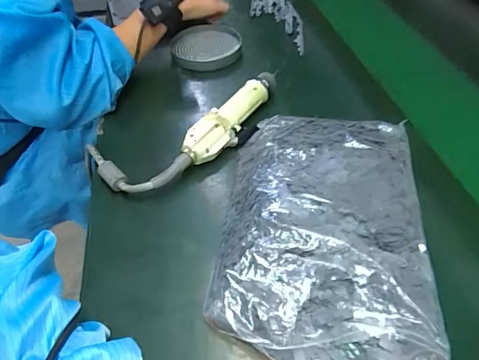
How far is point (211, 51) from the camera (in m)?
0.627
